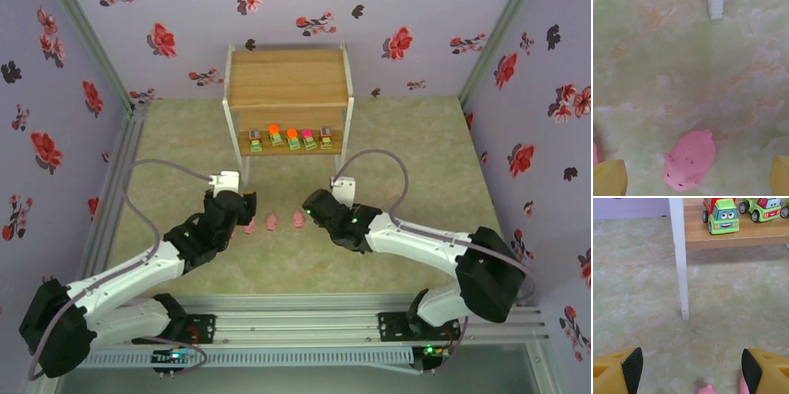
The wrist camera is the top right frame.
Input: What lateral offset do the fingertips have to make up to be aligned with the pig at column 689, row 160?
Output: Left: 0.005 meters.
Input: Still short of the pig at column 689, row 160 after the jaws advance 0.04 meters straight ahead?
A) Yes
B) No
Output: A) Yes
